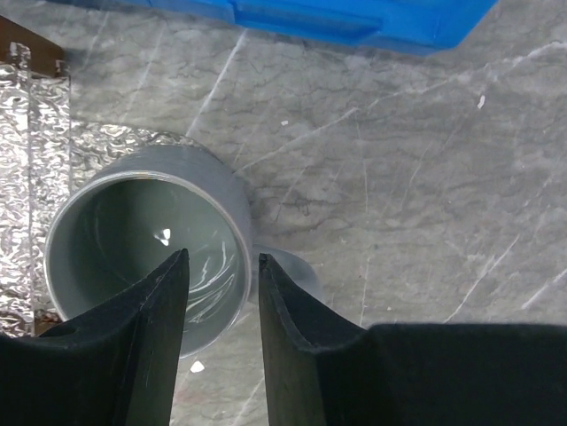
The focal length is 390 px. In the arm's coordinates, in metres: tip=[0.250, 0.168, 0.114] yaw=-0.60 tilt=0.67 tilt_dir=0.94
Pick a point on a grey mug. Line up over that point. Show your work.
Grey mug: pixel (162, 204)
Spot straight below the gripper: (224, 207)
Offset right in the image: about -0.036 m
Offset up in the image: about 0.007 m
Image right, in the arm's axes = (cos(yaw), sin(yaw)) = (cos(-0.60), sin(-0.60)) = (0.825, -0.565)
Image up, in the arm's axes = (-sin(yaw), cos(yaw)) = (0.565, 0.825)
Move = offset right * image right + offset up * image up = -0.036 * (0.825, -0.565) + 0.007 * (0.565, 0.825) = (-0.026, 0.026) m
New position = tip + move = (0.250, 0.168) + (-0.026, 0.026) = (0.224, 0.194) m
Length of the move = sqrt((-0.026)^2 + 0.026^2) = 0.037 m
Lined up already (within 0.02 m)? 0.037 >= 0.02, so no
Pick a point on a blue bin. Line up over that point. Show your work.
Blue bin: pixel (418, 27)
Spot straight below the gripper: (224, 207)
Offset right in the image: about 0.094 m
Offset up in the image: about 0.098 m
Image right, in the arm's axes = (cos(yaw), sin(yaw)) = (cos(-0.60), sin(-0.60)) = (0.825, -0.565)
Image up, in the arm's axes = (-sin(yaw), cos(yaw)) = (0.565, 0.825)
Move = offset right * image right + offset up * image up = 0.094 * (0.825, -0.565) + 0.098 * (0.565, 0.825) = (0.133, 0.028) m
New position = tip + move = (0.250, 0.168) + (0.133, 0.028) = (0.383, 0.196) m
Length of the move = sqrt(0.133^2 + 0.028^2) = 0.136 m
Lined up already (within 0.02 m)? 0.136 >= 0.02, so no
